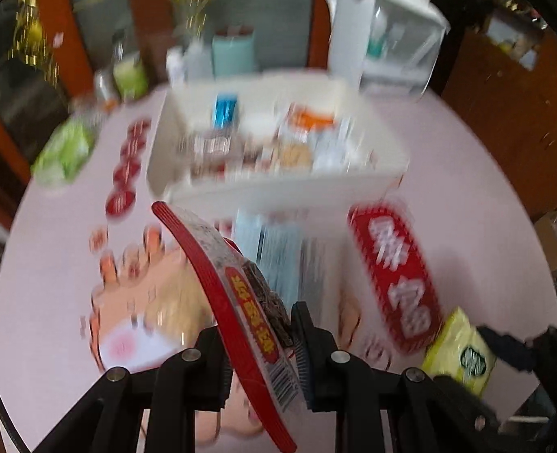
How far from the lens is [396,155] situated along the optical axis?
0.288 meters

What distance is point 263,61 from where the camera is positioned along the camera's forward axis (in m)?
0.577

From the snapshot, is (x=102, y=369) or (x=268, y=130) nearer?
(x=102, y=369)

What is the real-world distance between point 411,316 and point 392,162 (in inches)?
7.61

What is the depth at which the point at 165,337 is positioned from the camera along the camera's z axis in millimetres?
230

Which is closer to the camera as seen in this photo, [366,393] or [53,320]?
[366,393]

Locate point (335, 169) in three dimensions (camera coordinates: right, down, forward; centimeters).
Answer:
(6.0, -6.0, 25.4)

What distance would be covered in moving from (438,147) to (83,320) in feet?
2.289

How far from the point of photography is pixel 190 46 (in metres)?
0.408

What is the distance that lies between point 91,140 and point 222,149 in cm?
32.8

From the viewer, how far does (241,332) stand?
0.062 meters

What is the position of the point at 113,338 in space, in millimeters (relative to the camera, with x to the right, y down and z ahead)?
(-189, 126, 221)

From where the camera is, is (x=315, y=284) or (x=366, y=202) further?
(x=366, y=202)

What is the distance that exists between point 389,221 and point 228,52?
1.509ft

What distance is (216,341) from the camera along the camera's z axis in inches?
3.19

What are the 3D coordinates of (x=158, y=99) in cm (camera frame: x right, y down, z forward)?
(-27.6, -31.0, 48.9)

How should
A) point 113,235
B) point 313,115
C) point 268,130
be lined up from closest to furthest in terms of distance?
point 113,235, point 313,115, point 268,130

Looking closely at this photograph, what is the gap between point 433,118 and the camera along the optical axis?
516 millimetres

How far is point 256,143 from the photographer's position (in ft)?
1.232

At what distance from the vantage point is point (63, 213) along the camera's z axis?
30.9 centimetres

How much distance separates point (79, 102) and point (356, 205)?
0.648 meters

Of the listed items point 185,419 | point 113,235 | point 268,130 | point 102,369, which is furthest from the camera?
point 268,130

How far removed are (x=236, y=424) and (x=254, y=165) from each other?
324 millimetres
